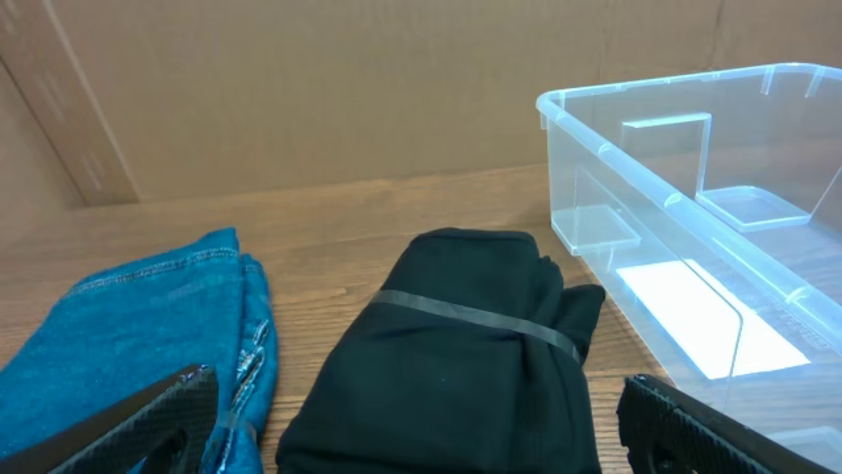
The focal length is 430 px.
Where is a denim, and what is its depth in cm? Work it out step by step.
Pixel: (171, 311)
Edge pixels: (29, 340), (276, 353)
Size in pixels = √((276 − 29)² + (353 − 340)²) = 247 px
Actual size ≈ 18.3 cm
Depth = focal length × actual size / size in pixels = 430 × 18.3 / 247 = 31.9 cm
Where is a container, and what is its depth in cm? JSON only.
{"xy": [697, 156], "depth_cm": 45.0}
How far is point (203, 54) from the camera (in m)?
0.53
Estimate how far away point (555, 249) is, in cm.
42.5
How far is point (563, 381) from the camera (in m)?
0.25
